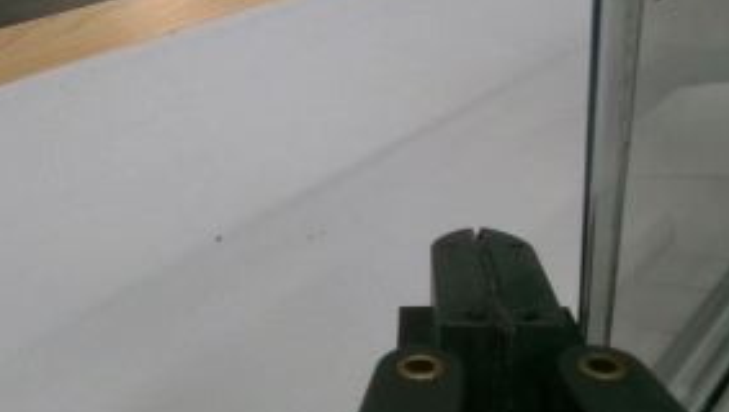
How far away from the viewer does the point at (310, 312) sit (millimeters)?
205 millimeters
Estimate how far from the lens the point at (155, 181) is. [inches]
9.9 inches
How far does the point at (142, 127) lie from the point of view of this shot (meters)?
0.277 meters
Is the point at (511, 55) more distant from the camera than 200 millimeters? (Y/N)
Y
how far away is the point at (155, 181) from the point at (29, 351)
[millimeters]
85 millimeters
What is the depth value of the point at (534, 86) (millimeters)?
315 millimeters
